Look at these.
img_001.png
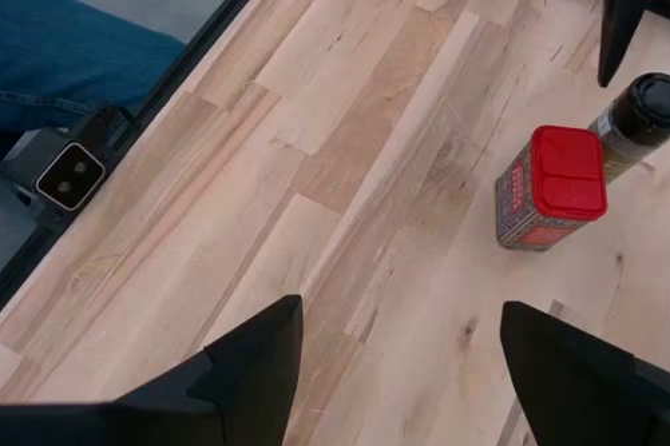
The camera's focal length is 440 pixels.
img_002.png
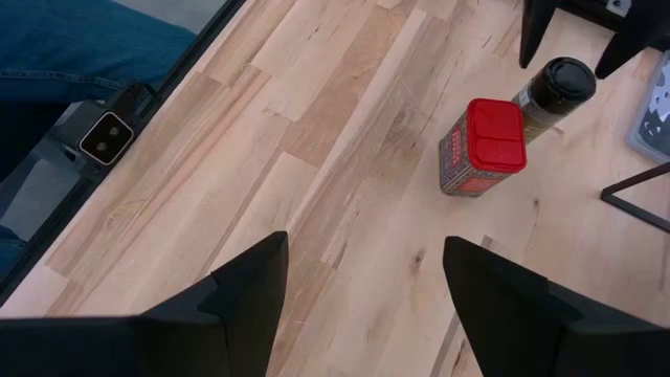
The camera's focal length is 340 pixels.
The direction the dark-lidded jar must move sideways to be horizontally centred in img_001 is left.
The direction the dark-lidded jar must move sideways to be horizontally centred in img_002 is left.
